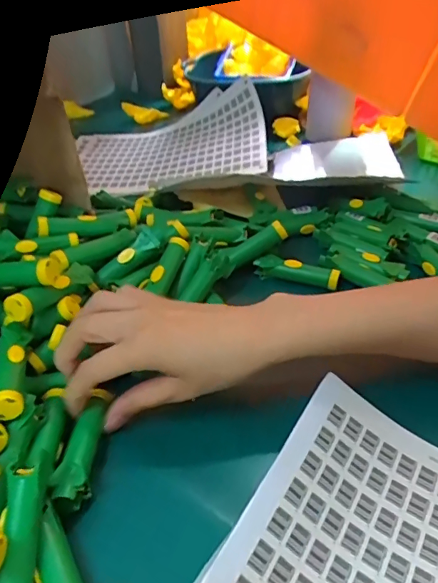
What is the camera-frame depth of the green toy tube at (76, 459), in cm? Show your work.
Opposite edges: (95, 389), (67, 514)
Physical size across the view ≈ 8.3 cm
Size in pixels = √((95 - 67)² + (514 - 389)²) = 128 px
Focal length ≈ 460 px
Depth = focal length × physical size / size in pixels = 460 × 8.3 / 128 = 29.8 cm
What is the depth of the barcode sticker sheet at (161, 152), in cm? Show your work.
Opposite edges: (83, 170), (265, 124)
Physical size across the view ≈ 27.3 cm
Size in pixels = √((265 - 83)² + (170 - 124)²) = 188 px
Depth = focal length × physical size / size in pixels = 460 × 27.3 / 188 = 66.8 cm
